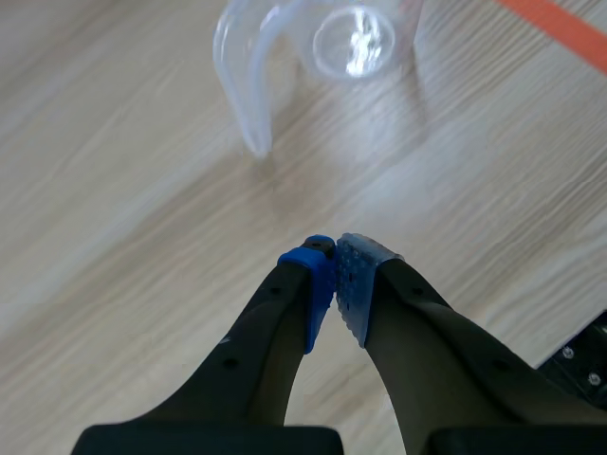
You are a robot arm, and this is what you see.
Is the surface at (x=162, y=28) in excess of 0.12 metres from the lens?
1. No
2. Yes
2
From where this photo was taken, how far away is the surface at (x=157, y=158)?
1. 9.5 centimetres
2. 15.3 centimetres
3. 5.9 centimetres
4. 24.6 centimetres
4
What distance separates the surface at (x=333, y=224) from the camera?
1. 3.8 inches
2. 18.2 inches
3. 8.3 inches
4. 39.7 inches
3
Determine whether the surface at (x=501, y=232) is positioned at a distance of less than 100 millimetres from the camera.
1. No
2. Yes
1
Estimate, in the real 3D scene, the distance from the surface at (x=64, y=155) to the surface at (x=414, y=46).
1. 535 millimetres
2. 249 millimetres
2
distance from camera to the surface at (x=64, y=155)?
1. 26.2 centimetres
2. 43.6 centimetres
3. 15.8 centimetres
1
